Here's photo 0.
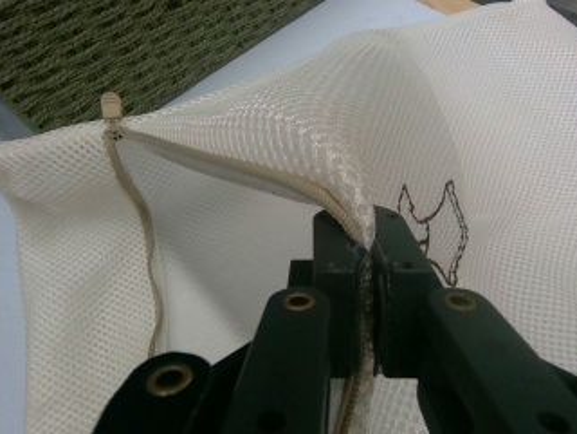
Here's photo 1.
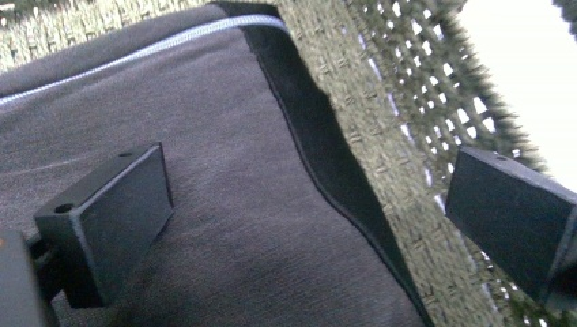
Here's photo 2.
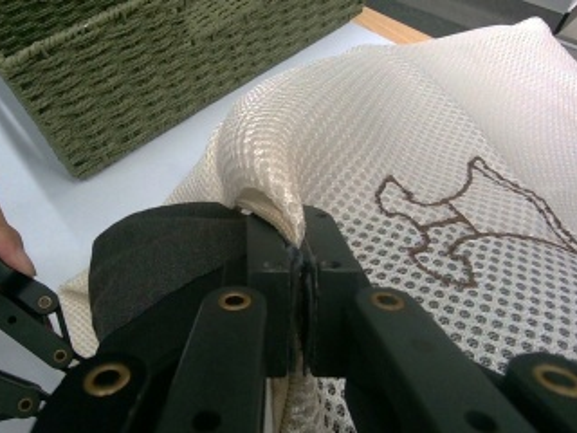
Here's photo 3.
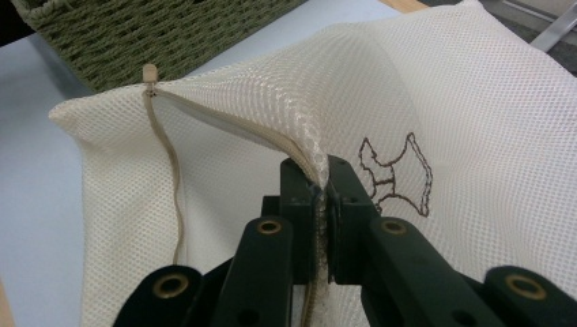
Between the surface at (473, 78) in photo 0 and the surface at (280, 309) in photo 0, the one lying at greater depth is the surface at (473, 78) in photo 0.
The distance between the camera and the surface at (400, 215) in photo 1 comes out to 16.4cm.
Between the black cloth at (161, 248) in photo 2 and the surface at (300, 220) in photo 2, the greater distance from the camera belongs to the black cloth at (161, 248) in photo 2.
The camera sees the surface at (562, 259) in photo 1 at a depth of 6.3cm.
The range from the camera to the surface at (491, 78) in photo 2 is 27.6cm.
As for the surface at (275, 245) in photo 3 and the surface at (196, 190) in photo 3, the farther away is the surface at (196, 190) in photo 3.
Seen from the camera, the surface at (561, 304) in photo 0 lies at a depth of 21.2cm.
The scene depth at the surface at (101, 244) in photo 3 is 22.8cm.
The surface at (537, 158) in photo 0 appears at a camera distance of 25.6cm.
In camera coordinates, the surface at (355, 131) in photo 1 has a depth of 17.4cm.
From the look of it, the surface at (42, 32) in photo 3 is 23.7cm from the camera.
